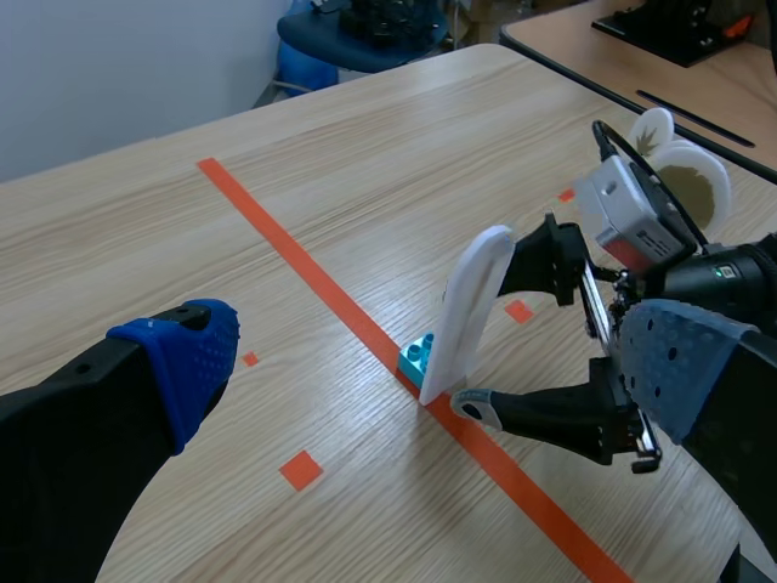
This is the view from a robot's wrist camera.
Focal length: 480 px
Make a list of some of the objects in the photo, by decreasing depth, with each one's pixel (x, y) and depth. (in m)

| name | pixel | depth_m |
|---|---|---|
| blue chair | [317, 34] | 1.480 |
| teal toy block | [414, 357] | 0.331 |

